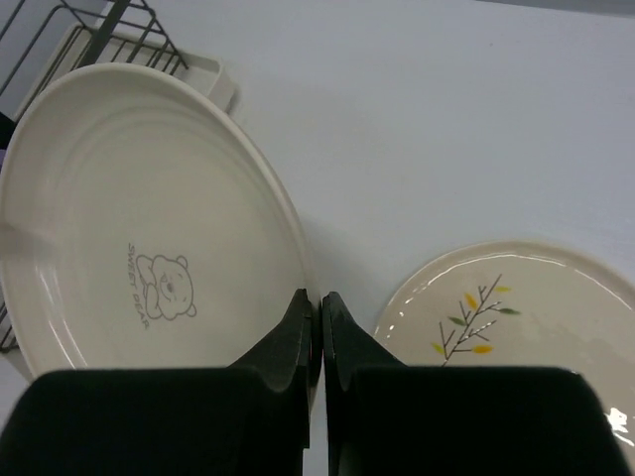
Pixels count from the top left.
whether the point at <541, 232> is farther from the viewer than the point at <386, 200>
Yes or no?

no

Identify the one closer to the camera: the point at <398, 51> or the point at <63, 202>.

the point at <63, 202>

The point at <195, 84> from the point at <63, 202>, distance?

approx. 0.291 m

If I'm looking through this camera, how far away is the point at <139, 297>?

approx. 0.200 m

